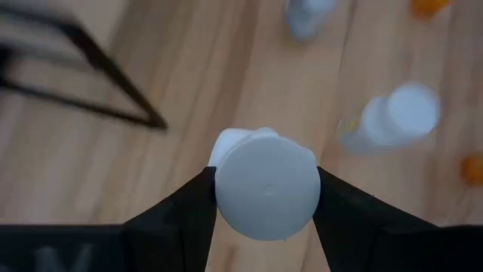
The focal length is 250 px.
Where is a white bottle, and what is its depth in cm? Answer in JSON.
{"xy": [398, 118], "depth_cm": 20.2}
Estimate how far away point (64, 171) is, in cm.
26.6
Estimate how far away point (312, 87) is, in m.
0.305
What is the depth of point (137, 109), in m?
0.286
